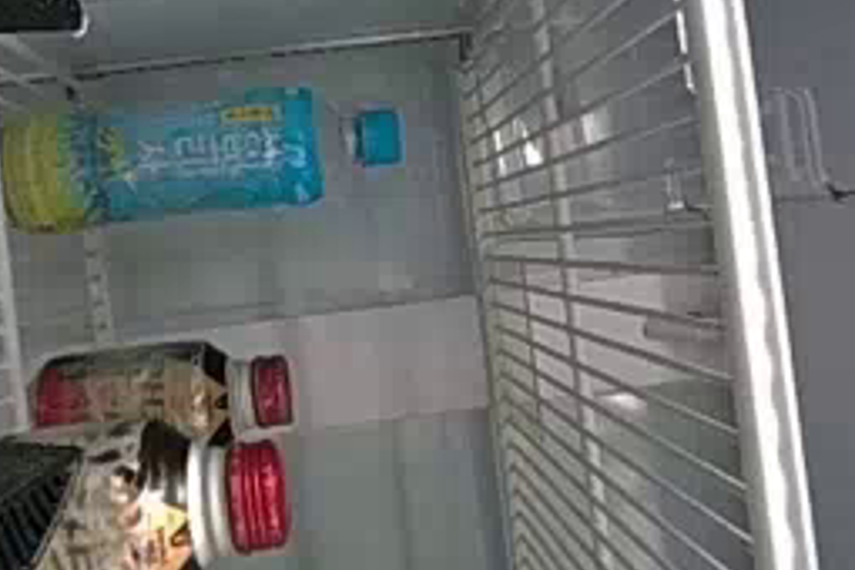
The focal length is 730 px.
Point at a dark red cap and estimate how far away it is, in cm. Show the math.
Location: (256, 461)
Endpoints: (252, 445), (262, 548)
Apparent span = √((262 − 252)² + (548 − 445)²) = 103 px
Physical span ≈ 3.5 cm
Depth = focal length × physical span ÷ apparent span = 730 × 3.5 ÷ 103 = 24.8 cm
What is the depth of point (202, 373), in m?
0.37
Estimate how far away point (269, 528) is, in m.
0.25
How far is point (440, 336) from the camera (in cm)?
53.4
